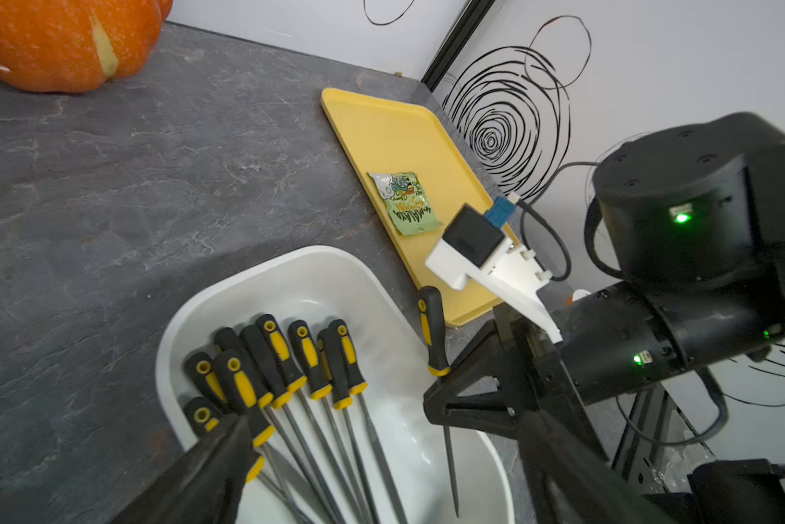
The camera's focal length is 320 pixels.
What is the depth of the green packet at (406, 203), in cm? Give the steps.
Real size: about 8.9 cm
Opposite edges: (391, 174), (421, 231)
Apparent size = sqrt((421 - 391)^2 + (231 - 174)^2) = 64 px
Depth = focal length * real size / apparent size = 320 * 8.9 / 64 = 44.5 cm
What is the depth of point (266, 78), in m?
0.451
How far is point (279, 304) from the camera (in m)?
0.277
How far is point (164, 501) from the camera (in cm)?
6.2
